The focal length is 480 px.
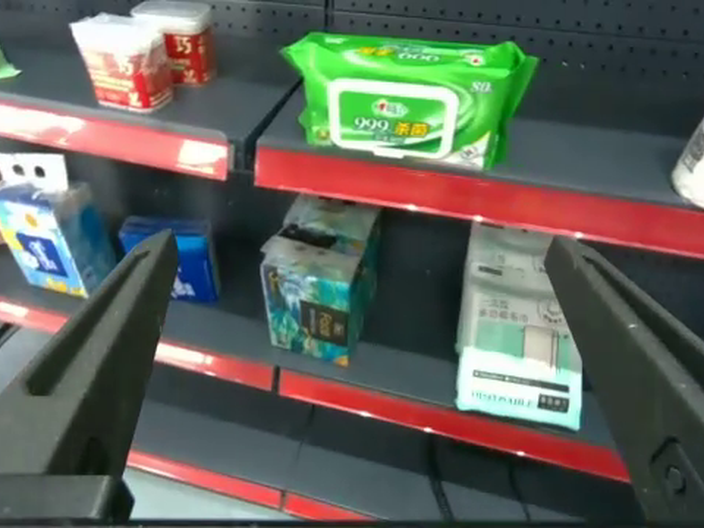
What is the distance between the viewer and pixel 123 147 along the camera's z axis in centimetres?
51.5

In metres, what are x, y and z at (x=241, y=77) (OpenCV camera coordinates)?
(-0.140, -0.237, 0.611)

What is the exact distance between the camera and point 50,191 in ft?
2.409

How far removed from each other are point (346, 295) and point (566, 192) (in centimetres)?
30.5

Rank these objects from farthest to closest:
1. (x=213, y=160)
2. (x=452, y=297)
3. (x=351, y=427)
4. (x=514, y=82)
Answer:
(x=351, y=427)
(x=452, y=297)
(x=213, y=160)
(x=514, y=82)

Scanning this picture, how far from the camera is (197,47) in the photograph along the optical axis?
1.815ft

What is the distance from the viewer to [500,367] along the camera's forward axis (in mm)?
714

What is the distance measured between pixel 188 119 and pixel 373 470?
31.04 inches

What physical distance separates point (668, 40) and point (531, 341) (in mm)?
423

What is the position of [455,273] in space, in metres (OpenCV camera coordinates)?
(0.196, 0.018, 0.923)

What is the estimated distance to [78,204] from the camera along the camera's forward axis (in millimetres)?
760

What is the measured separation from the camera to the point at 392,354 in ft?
2.581

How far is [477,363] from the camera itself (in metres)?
0.717

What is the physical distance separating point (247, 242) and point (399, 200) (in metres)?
0.542

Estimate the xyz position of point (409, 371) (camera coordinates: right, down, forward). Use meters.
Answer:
(0.091, 0.169, 0.760)

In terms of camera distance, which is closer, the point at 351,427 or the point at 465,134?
the point at 465,134

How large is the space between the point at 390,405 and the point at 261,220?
42.1 cm

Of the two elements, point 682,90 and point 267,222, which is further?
point 267,222

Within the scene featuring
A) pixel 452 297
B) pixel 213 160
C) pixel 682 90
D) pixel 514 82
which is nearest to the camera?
pixel 514 82

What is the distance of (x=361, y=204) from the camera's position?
767mm

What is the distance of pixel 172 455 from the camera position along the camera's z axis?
38.30 inches

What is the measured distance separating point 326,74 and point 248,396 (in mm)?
837
